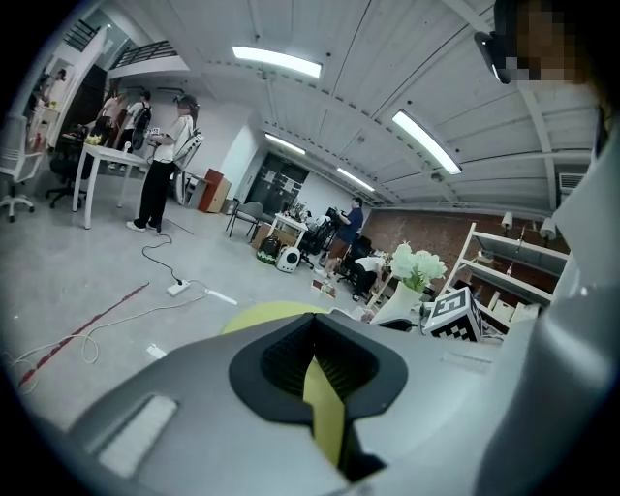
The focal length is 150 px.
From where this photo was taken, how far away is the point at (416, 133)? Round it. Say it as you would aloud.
one hundred twenty-eight centimetres
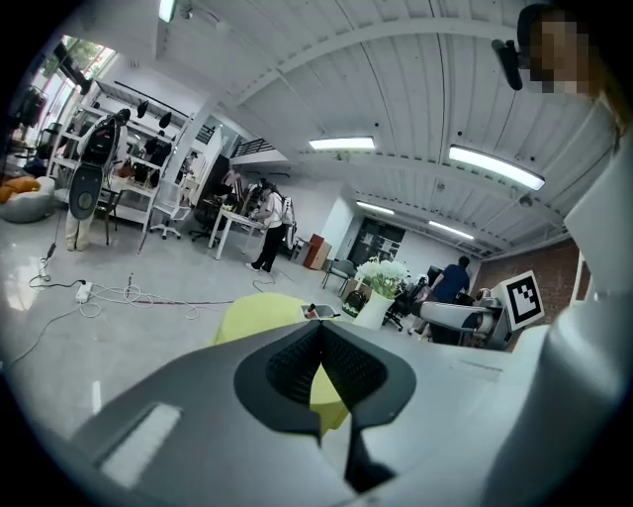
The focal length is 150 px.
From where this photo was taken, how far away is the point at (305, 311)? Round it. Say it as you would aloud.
forty-eight centimetres
